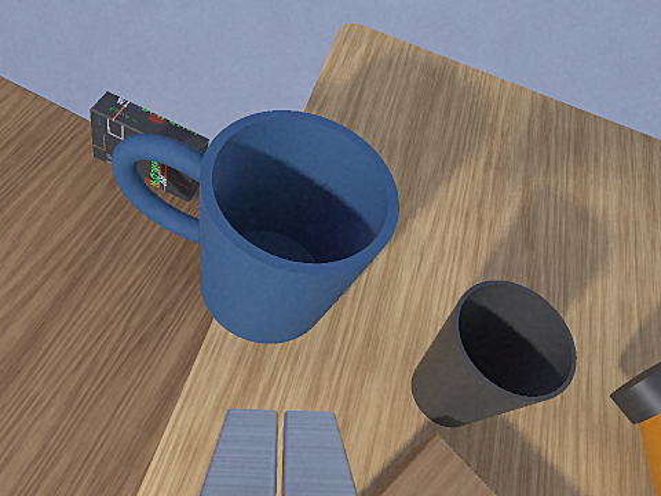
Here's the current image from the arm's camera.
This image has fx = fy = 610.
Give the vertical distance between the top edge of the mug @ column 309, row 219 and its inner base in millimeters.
about 68 millimeters
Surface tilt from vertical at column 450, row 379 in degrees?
about 7 deg
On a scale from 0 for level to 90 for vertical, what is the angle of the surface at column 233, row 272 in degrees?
about 85 deg
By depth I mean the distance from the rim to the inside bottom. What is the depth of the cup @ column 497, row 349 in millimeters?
about 53 millimeters
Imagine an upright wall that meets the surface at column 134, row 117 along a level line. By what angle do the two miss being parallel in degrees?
about 90 deg
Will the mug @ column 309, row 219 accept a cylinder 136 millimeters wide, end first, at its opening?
no
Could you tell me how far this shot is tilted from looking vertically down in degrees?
about 36 deg
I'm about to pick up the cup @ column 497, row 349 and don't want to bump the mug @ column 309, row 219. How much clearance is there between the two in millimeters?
about 33 millimeters
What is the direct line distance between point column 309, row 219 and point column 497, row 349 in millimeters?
about 95 millimeters
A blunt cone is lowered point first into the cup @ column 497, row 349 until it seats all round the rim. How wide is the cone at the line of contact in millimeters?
about 43 millimeters
